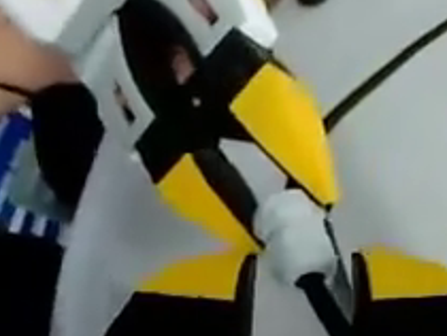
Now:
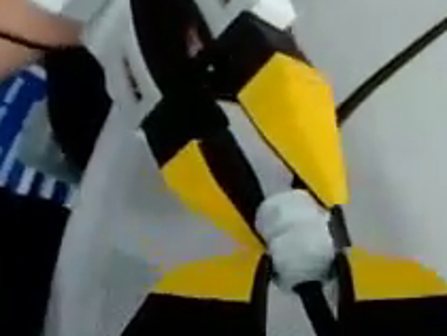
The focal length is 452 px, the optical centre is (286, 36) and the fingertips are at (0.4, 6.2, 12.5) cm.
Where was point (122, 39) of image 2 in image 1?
[113, 67]
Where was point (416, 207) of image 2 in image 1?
[400, 214]
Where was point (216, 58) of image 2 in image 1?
[206, 76]
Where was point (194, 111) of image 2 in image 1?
[187, 126]
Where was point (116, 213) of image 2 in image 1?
[109, 247]
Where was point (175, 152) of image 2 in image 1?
[170, 166]
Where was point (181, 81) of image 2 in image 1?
[173, 101]
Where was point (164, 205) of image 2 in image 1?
[155, 236]
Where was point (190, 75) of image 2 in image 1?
[181, 95]
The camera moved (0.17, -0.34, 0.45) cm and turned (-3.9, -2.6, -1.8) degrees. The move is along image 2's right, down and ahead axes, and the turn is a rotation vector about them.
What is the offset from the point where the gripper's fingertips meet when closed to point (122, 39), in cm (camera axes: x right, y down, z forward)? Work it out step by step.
In image 1: (113, 67)
Lens distortion: too large to triangulate
Depth: about 17.8 cm
Right of the camera: about -6.8 cm
Down from the camera: about 0.1 cm
Offset = (right, down, depth) - fingertips = (-6.8, 0.1, 17.8) - (0.4, 6.2, 12.5) = (-7.2, -6.1, 5.3) cm
Is that point where the fingertips would close? no
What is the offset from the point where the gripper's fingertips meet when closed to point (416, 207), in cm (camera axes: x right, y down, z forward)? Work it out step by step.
In image 1: (400, 214)
Lens distortion: too large to triangulate
Depth: about 24.7 cm
Right of the camera: about 7.7 cm
Down from the camera: about 10.2 cm
Offset = (right, down, depth) - fingertips = (7.7, 10.2, 24.7) - (0.4, 6.2, 12.5) = (7.3, 4.0, 12.2) cm
Is that point where the fingertips would close? no
